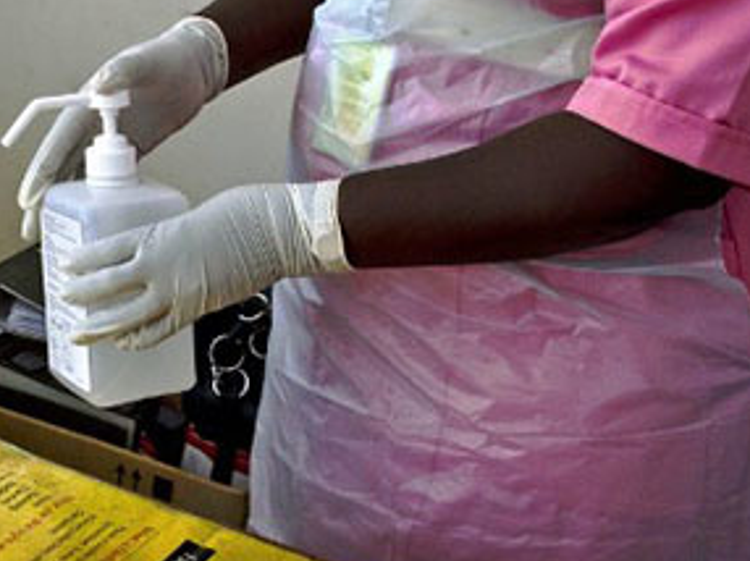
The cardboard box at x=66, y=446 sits 225.8 cm from the camera.
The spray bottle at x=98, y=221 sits 140.0 cm from the camera.
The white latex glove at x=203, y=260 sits 142.4 cm from the camera.
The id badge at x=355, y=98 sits 151.1 cm from the camera.
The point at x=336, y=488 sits 158.7 cm from the camera.
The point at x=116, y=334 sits 141.8 cm from the camera.
